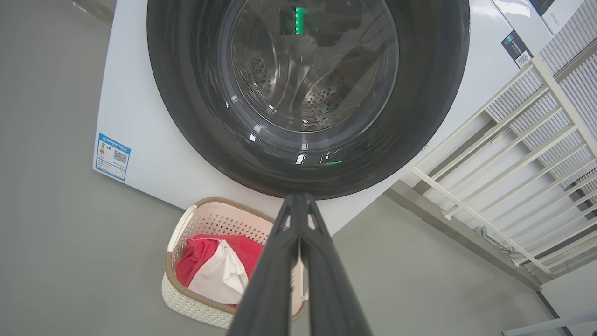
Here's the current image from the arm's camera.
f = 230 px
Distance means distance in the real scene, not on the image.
- distance between pixel [247, 216] and pixel [429, 190]: 64.3 inches
- distance between pixel [412, 276] and pixel [64, 174]: 49.0 inches
- distance between pixel [322, 52] and pixel [82, 269]: 22.7 inches
- viewer distance to pixel [412, 276]: 39.4 inches
- pixel [64, 174] distance to camera: 19.1 inches
- pixel [429, 190] z-depth: 68.1 inches
- depth of pixel [322, 52]: 15.6 inches
